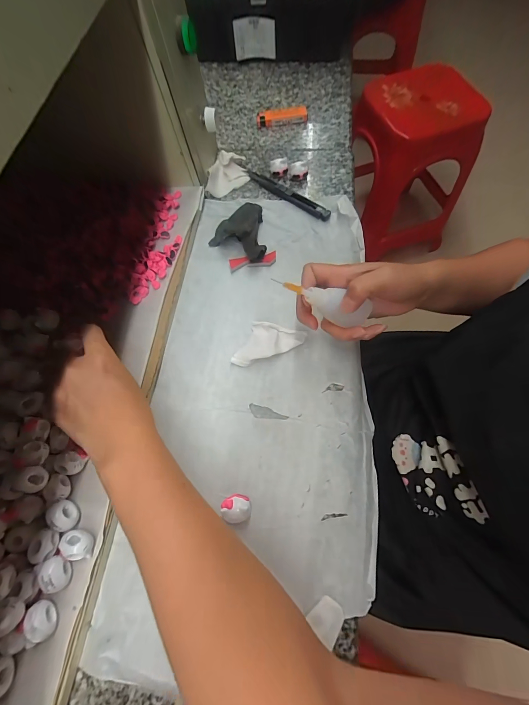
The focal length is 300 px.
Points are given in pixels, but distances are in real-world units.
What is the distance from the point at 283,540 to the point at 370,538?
7.6 cm

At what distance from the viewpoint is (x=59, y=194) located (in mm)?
389

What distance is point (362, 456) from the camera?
0.943 feet

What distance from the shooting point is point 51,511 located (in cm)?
25.2

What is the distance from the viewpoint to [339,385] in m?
0.309

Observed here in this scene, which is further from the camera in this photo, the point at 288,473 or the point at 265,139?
the point at 265,139

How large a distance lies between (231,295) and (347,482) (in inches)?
9.43

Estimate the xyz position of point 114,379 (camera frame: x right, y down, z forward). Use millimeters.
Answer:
(-118, 21, 233)

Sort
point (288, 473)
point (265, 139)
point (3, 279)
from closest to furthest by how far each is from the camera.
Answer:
point (288, 473) < point (3, 279) < point (265, 139)

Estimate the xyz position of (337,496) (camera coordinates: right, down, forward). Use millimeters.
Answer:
(67, 132, 270)

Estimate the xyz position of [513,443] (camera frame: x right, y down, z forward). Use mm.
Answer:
(153, 56, 182)

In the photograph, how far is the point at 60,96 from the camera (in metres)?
0.344

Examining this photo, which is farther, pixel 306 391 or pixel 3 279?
pixel 3 279

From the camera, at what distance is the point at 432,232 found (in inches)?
46.51

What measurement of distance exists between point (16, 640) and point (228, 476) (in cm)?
19.4

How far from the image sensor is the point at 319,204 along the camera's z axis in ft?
1.304

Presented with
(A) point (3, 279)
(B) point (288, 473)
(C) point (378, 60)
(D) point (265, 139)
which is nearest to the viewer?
(B) point (288, 473)

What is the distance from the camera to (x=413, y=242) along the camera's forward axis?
1210mm

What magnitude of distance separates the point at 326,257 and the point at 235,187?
178 millimetres

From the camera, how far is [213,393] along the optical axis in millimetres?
315

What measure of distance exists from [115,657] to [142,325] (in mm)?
288

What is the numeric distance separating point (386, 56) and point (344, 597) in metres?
2.408
